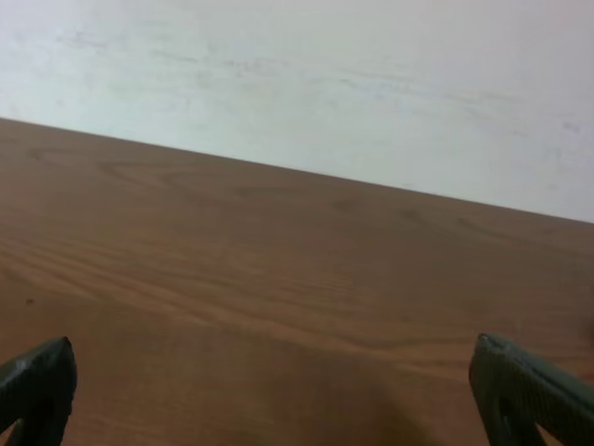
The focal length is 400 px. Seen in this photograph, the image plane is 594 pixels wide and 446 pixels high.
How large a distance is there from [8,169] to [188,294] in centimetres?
34.1

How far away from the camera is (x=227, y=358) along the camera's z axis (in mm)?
300

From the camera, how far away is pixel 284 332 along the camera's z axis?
33.2 cm

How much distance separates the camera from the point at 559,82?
1.734 feet

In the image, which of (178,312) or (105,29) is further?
(105,29)

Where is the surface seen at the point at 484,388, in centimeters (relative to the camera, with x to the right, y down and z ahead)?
(4.2, 3.7, 9.3)

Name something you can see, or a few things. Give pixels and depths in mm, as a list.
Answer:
- pale wall (311, 74): 559 mm

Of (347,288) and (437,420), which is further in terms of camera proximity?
(347,288)

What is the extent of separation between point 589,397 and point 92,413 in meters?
0.267

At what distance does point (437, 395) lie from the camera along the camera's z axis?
0.303 metres

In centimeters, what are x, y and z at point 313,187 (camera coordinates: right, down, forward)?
(2.3, -5.1, 58.2)

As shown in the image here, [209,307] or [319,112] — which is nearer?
[209,307]

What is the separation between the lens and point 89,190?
1.576 ft

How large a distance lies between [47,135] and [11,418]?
2.152 ft

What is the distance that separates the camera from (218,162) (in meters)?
0.608

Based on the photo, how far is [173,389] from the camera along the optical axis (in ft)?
0.886

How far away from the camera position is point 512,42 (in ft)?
1.682

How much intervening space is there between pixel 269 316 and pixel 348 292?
87 millimetres
